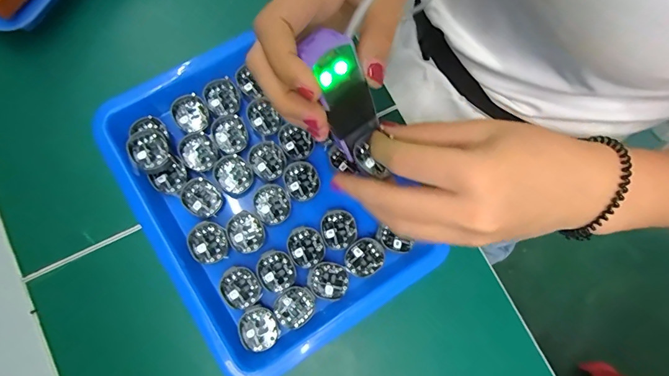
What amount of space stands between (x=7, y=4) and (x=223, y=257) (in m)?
0.22

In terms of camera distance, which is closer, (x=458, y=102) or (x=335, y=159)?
(x=335, y=159)

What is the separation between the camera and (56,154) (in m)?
0.29

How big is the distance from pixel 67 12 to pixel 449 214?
334 millimetres

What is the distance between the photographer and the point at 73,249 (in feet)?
0.89

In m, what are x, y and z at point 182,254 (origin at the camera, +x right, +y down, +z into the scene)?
(-0.103, 0.045, 0.266)

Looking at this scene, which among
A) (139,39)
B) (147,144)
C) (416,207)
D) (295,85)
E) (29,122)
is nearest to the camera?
(295,85)

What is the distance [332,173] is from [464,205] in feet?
0.40

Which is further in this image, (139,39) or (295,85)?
(139,39)

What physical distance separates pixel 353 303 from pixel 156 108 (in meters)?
0.20

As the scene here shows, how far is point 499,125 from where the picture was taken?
0.21 m

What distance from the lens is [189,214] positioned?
0.27m

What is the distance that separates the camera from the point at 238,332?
25.4cm

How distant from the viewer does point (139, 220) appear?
0.28 meters

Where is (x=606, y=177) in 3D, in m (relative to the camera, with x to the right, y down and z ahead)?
(0.139, -0.005, 0.200)

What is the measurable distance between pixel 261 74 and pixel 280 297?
5.82 inches

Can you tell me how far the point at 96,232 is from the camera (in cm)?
27.8

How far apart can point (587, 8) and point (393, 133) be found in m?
0.10

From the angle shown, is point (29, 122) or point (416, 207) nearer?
point (416, 207)

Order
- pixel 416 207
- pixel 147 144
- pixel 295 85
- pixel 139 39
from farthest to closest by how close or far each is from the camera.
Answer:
pixel 139 39, pixel 147 144, pixel 416 207, pixel 295 85

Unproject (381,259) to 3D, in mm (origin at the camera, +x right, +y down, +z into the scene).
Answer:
(33, 51, 276)

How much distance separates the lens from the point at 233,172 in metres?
0.28

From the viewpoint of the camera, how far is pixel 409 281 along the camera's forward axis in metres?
0.26
